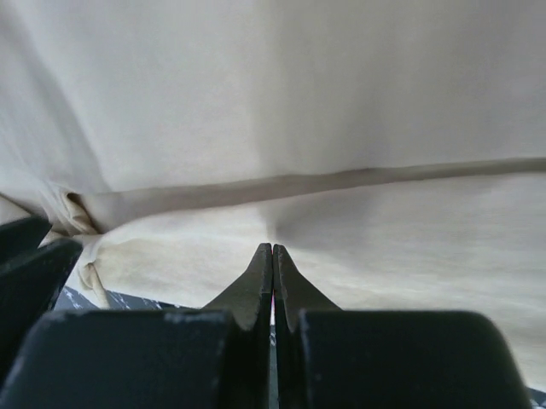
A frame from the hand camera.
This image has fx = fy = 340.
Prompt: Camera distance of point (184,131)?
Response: It's about 14.8 cm away.

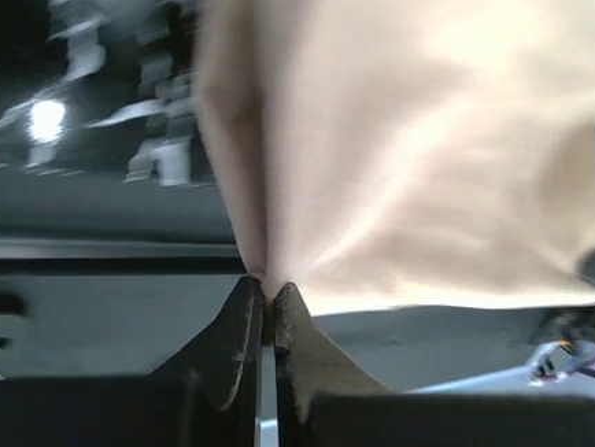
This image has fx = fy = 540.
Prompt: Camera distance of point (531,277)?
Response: It's about 25.8 cm away.

